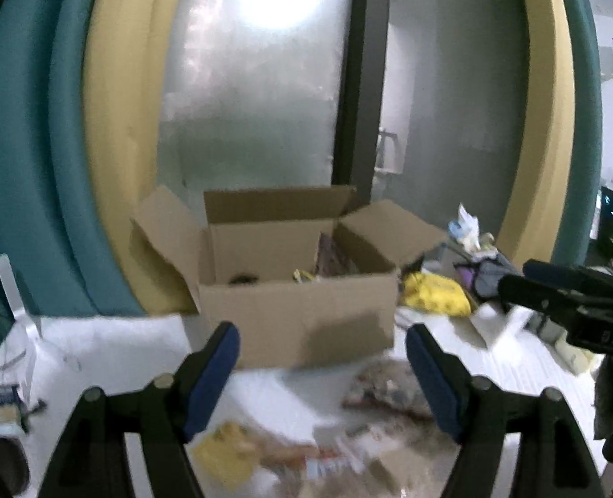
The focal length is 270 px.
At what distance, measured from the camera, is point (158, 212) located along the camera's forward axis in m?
0.326

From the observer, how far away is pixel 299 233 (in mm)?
551

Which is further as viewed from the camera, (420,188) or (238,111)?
(420,188)

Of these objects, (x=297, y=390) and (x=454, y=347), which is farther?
(x=454, y=347)

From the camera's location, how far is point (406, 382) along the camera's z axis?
0.276m

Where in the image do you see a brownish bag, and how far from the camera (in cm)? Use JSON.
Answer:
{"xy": [384, 390], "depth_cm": 27.5}

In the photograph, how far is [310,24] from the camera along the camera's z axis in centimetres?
41.7

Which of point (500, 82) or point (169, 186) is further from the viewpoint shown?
point (500, 82)

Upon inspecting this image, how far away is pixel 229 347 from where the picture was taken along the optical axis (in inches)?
4.07

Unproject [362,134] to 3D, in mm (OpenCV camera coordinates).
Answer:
(109, -229, 505)

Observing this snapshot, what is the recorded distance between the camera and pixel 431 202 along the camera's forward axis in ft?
2.262

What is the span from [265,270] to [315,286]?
0.258 metres

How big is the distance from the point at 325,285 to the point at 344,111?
38.5cm

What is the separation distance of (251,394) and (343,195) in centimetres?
36.2

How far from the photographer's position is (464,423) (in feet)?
0.184

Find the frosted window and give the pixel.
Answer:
[251,103]

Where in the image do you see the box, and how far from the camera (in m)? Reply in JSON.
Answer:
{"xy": [295, 308], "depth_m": 0.315}

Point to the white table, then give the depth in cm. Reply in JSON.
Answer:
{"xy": [113, 348], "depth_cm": 32.0}

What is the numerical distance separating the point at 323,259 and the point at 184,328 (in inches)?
12.10

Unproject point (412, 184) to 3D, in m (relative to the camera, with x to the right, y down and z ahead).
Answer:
(0.265, -0.165, 0.641)

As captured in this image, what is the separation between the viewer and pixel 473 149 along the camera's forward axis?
25.74 inches

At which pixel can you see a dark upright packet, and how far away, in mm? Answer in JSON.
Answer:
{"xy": [329, 255], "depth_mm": 557}
